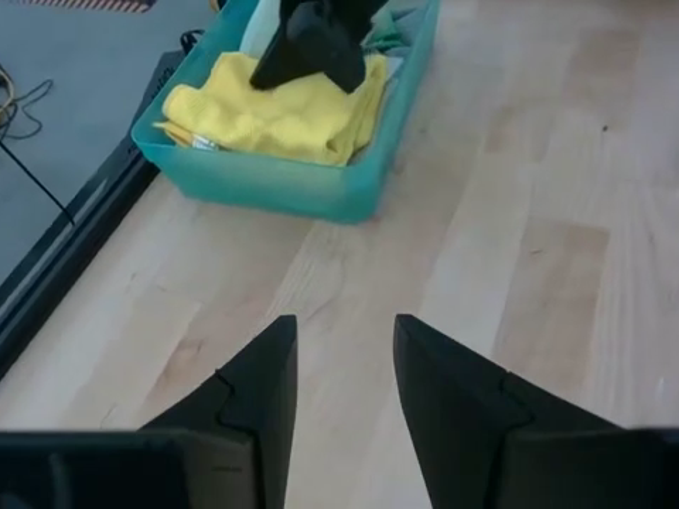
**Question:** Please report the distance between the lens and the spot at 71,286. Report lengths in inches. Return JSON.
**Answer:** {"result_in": 13.4}

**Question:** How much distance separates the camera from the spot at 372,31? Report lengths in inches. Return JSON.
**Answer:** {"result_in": 14.9}

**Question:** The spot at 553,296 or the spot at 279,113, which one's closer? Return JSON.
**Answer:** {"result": "spot at 553,296"}

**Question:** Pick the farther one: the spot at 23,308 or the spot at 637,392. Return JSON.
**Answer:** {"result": "spot at 23,308"}

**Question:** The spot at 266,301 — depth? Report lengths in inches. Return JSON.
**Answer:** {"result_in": 12.2}

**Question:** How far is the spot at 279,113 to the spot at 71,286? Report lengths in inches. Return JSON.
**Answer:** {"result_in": 8.2}

